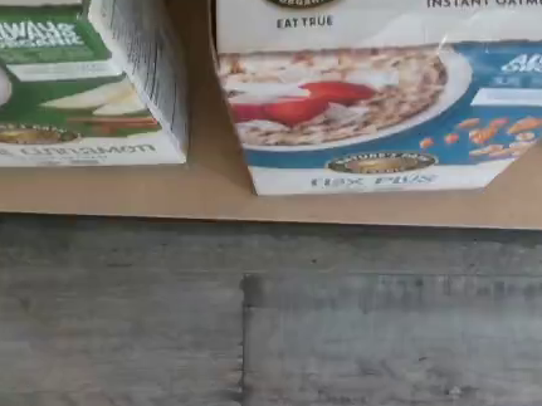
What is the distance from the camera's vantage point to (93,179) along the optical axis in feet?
1.425

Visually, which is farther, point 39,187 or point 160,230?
point 160,230

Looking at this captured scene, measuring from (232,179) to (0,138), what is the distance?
0.128m

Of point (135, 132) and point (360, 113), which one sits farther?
point (135, 132)

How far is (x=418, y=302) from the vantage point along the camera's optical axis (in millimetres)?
492

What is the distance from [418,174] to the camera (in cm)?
36.3

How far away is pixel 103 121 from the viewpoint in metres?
0.333

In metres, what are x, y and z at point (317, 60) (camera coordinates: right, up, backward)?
(0.014, 0.042, -0.228)

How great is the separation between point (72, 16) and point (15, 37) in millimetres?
23

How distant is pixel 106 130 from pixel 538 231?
0.956ft

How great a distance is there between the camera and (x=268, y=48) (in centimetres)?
22.8

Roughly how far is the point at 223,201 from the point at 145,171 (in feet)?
0.157

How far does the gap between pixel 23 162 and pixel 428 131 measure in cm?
22.7

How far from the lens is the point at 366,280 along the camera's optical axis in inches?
19.52

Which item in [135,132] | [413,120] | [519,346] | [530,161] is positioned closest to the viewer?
[413,120]

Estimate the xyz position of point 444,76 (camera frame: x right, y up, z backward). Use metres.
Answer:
(0.056, 0.041, -0.247)

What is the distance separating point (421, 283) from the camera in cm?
49.3

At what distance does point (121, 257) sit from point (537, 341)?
0.277m

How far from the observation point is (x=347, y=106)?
0.272 m

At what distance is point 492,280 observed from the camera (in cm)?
49.1

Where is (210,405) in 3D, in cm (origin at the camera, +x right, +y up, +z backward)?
(-4.0, -13.2, -49.1)

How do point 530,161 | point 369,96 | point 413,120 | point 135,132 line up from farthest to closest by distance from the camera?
point 530,161 → point 135,132 → point 413,120 → point 369,96

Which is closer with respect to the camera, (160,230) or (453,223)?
(453,223)
